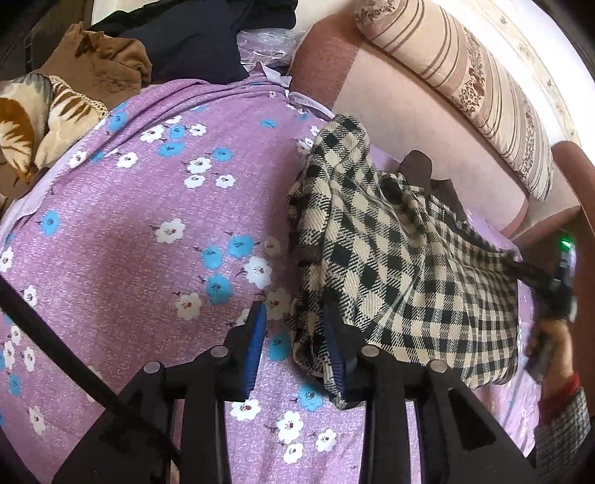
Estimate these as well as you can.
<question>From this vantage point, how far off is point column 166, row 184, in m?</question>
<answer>0.184 metres or so.</answer>
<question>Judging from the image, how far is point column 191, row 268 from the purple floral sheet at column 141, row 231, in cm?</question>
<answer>About 5.5 centimetres.</answer>
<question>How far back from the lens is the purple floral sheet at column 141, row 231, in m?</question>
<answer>Roughly 0.156 metres from the viewpoint.</answer>
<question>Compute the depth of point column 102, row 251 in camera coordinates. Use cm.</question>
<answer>13.6 centimetres.</answer>
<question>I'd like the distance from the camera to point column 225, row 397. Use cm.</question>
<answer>The camera is 6.4 centimetres from point column 225, row 397.</answer>
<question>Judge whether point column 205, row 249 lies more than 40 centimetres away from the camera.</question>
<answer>nope</answer>
